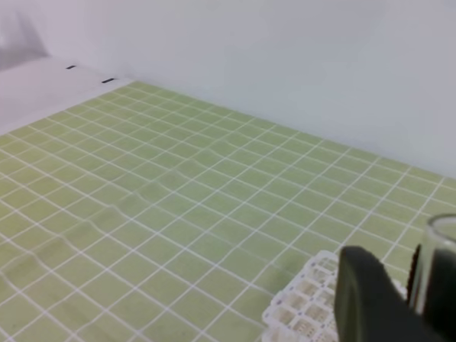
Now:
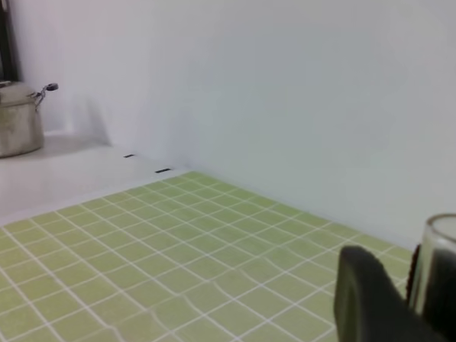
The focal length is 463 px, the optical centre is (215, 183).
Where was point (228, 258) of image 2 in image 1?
[183, 152]
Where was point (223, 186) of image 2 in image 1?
[166, 93]
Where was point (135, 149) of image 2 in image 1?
[76, 60]
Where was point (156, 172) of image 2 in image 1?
[102, 82]
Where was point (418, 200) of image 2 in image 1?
[316, 98]
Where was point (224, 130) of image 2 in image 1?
[163, 44]
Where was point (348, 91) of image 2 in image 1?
[265, 14]
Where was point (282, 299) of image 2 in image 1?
[226, 177]
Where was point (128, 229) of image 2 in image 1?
[97, 136]
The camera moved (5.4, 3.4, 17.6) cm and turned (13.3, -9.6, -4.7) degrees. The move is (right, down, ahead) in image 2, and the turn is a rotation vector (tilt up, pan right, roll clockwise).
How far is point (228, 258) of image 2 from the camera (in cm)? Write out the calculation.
In image 1: (183, 152)
Lens distortion: small
Without the rotation = (183, 152) rotated by (-13.3, 9.6, 4.7) degrees = (259, 261)
Disparity in x = 259 - 228 = 31 px
Pixels from centre = 259 - 215 = 44 px
Depth = (focal length * move right - pixels from centre * move ahead) / disparity = (463 * 5.4 - 44 * 17.6) / 31 = (2500.2 - 774.4) / 31 = 1725.8 / 31 = 55.7 cm
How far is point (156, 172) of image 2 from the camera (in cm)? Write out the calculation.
In image 1: (102, 82)
Lens distortion: small
Without the rotation = (102, 82) rotated by (-13.3, 9.6, 4.7) degrees = (188, 187)
Disparity in x = 188 - 156 = 32 px
Pixels from centre = 188 - 215 = -27 px
Depth = (focal length * move right - pixels from centre * move ahead) / disparity = (463 * 5.4 - (-27) * 17.6) / 32 = (2500.2 - (-475.2)) / 32 = 2975.4 / 32 = 93.0 cm
